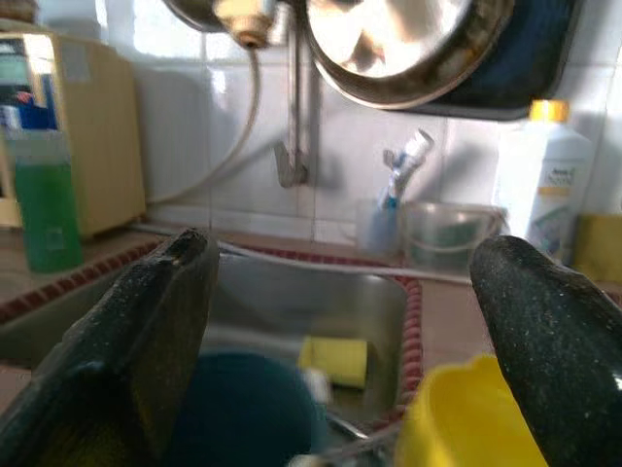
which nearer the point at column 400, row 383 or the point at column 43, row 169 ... The point at column 400, row 383
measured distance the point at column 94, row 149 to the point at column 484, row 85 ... 53.2cm
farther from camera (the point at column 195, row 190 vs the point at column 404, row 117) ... The point at column 195, row 190
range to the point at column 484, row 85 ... 48.2cm
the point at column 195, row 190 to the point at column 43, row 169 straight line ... 25.5cm
